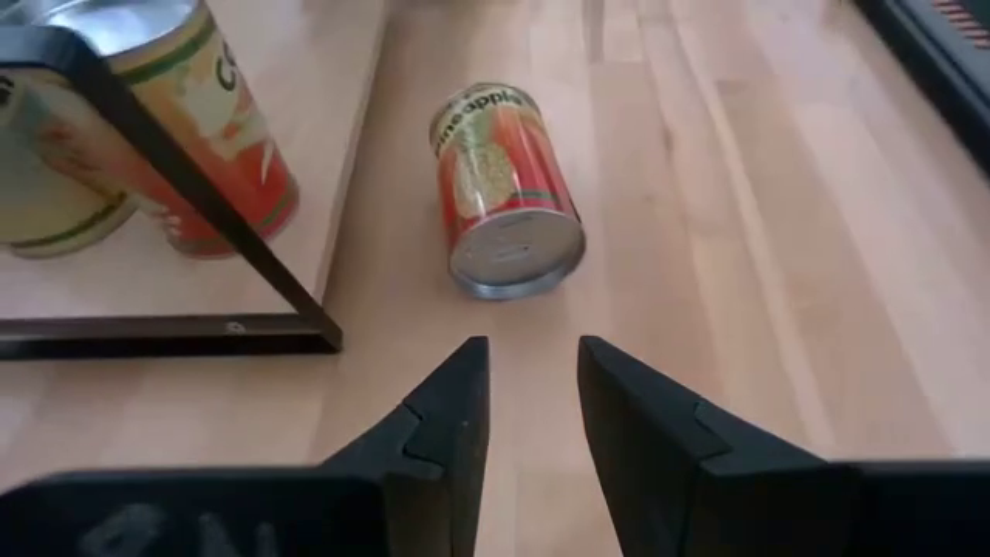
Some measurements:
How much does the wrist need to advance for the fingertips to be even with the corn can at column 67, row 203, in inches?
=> 4.9 inches.
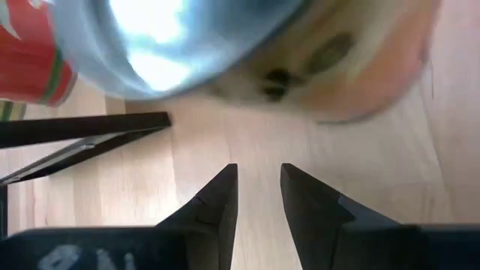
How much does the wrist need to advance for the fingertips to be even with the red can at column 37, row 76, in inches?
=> 1.6 inches.
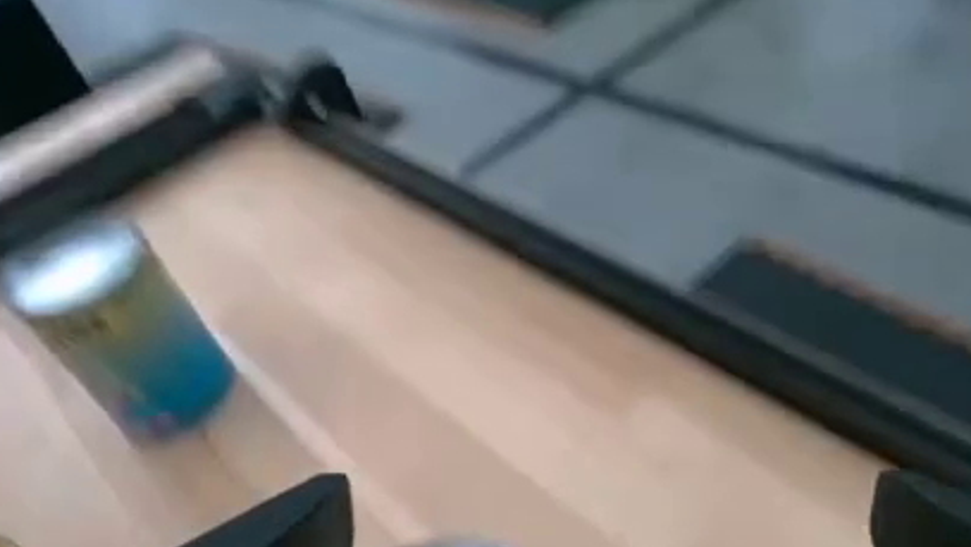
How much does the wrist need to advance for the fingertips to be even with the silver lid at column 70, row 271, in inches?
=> 9.9 inches.
